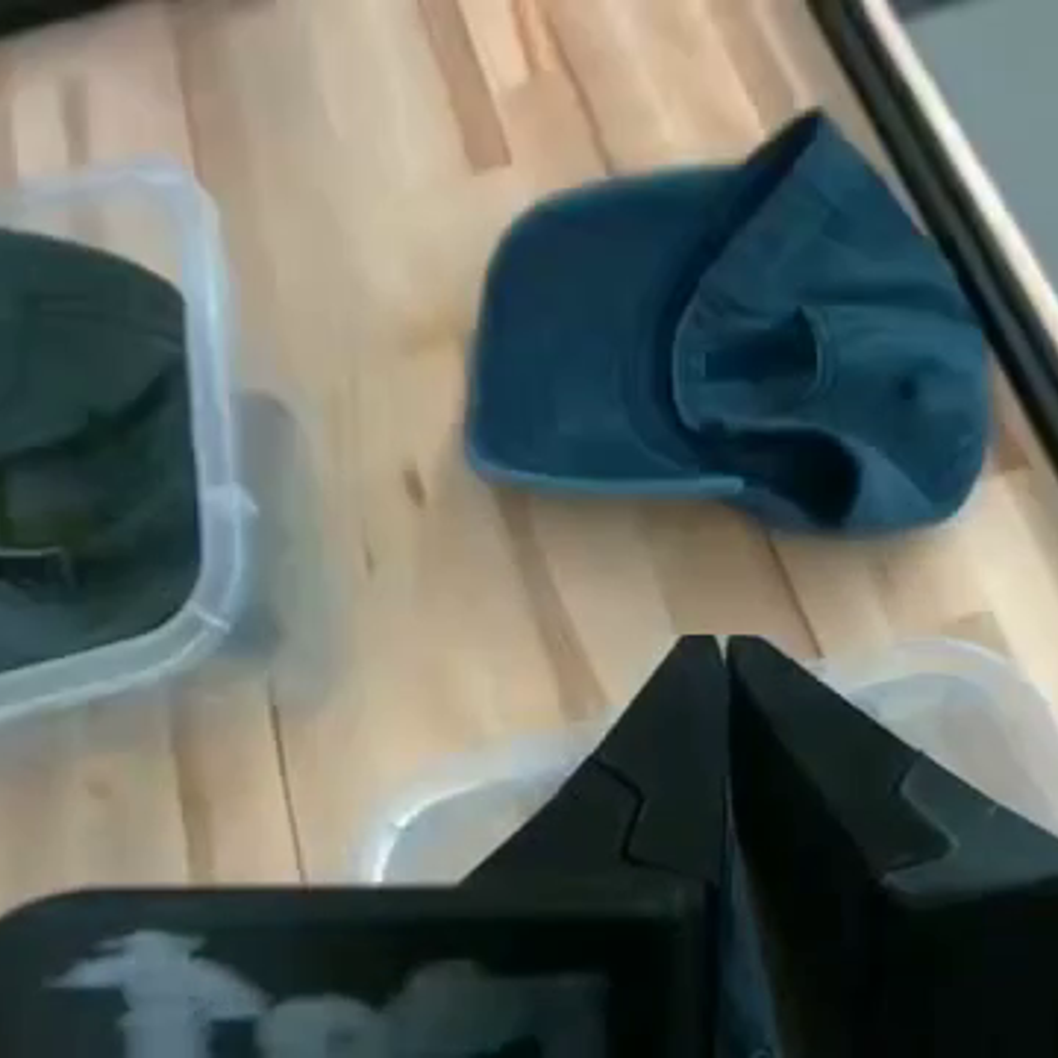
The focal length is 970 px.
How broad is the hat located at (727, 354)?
23.4cm
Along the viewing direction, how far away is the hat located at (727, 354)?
45.3cm
